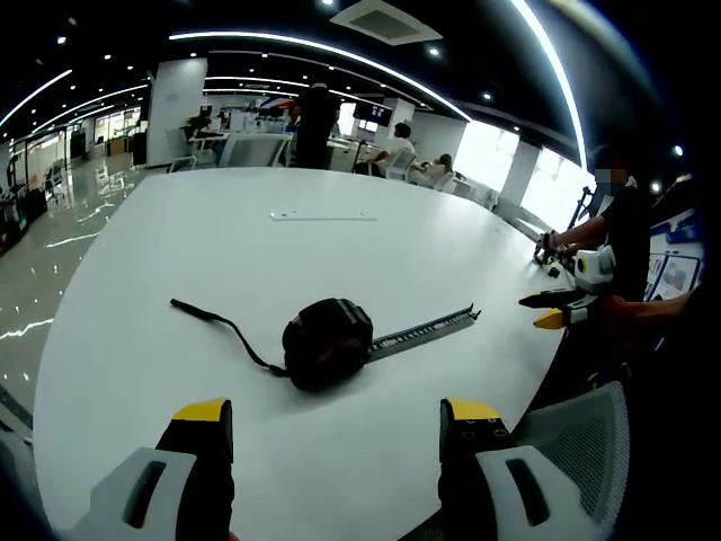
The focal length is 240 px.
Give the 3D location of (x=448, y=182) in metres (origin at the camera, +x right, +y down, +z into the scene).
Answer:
(1.913, -1.906, 3.749)

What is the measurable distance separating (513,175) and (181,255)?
606.4cm

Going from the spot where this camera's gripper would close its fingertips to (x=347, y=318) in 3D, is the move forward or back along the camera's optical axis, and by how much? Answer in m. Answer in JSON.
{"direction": "forward", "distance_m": 0.093}

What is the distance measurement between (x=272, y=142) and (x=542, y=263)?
60.73 inches

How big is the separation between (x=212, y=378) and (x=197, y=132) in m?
3.938

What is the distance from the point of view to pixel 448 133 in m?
5.001

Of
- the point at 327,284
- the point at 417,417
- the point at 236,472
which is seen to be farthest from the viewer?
the point at 327,284

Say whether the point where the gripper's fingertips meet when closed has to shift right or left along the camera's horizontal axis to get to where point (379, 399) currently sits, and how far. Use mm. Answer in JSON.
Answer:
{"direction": "right", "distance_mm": 34}

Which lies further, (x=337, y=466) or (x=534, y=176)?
(x=534, y=176)

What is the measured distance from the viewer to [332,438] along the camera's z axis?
0.190m

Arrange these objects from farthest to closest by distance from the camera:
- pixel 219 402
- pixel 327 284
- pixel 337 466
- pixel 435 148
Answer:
pixel 435 148 → pixel 327 284 → pixel 337 466 → pixel 219 402

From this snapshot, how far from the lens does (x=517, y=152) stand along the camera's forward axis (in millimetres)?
3756

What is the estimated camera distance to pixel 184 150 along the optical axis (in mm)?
2630

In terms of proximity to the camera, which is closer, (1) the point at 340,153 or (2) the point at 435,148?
(1) the point at 340,153

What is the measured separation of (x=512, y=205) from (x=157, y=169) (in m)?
7.487

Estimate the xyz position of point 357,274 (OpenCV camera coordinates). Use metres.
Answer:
(0.023, -0.021, 0.412)

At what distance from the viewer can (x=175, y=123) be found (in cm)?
324.8

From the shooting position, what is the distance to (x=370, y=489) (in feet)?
0.505

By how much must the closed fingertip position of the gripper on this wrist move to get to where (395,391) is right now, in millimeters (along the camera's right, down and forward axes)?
(55, 60, 130)

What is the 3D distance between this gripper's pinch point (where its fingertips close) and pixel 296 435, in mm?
116

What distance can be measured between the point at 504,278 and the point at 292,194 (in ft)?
2.237

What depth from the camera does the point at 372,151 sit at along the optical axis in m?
3.526

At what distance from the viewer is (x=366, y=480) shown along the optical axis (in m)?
0.161

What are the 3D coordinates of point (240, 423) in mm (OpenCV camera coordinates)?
(-96, 127, 180)

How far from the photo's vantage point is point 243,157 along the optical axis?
1.002 m

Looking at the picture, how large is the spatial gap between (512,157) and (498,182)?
764mm

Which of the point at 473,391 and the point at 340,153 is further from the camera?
the point at 340,153
